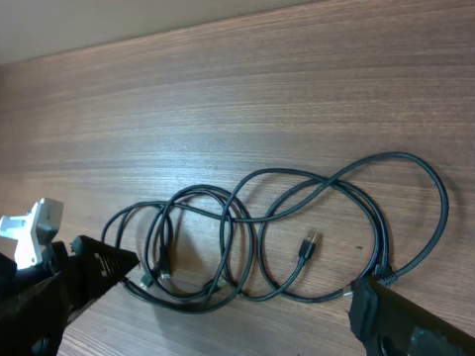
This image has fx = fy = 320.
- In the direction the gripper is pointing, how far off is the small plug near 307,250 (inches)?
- about 8.4 in
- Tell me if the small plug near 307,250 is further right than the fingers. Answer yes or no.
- yes
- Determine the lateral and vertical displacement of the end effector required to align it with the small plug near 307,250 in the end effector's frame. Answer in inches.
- 3.9 in right, 5.8 in down
